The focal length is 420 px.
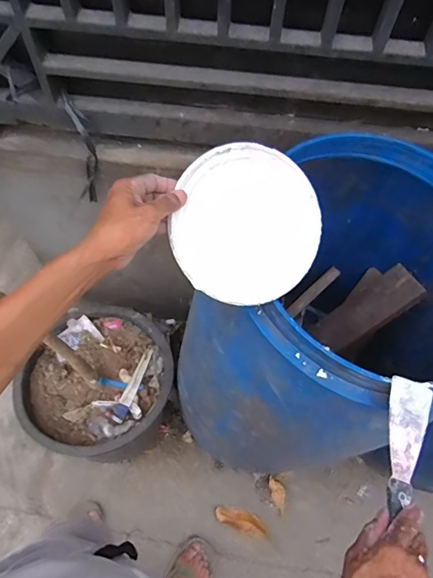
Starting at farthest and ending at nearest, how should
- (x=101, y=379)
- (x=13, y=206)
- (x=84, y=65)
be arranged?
(x=13, y=206), (x=101, y=379), (x=84, y=65)

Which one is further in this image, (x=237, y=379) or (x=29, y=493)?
(x=29, y=493)

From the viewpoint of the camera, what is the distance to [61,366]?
1.151 meters

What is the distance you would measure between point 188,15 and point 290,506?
1.257 m

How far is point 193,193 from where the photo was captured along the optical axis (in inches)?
18.19

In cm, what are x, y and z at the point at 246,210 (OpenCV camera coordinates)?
(3.4, -9.2, 48.6)

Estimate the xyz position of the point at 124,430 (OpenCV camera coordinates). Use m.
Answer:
(-0.243, 0.371, 1.102)

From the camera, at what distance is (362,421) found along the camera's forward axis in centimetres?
53.9

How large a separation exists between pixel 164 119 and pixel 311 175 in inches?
11.93

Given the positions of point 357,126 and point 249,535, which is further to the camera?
point 249,535

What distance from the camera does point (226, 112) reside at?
78.0 centimetres

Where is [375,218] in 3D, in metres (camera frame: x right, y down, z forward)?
(0.334, -0.148, 0.874)

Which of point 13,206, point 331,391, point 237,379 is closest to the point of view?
point 331,391

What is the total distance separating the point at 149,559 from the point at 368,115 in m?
1.241

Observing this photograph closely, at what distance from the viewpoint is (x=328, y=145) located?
0.667 m

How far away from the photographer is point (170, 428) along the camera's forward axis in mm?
1379

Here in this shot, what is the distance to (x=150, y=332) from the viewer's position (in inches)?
47.89

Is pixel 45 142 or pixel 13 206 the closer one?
pixel 45 142

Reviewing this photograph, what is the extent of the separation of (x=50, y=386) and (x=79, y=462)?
32.6 centimetres

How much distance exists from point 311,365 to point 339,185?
0.457 m

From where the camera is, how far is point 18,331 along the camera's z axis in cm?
35.0

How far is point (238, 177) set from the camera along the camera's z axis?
47.7 centimetres

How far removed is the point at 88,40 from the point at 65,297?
0.564 metres
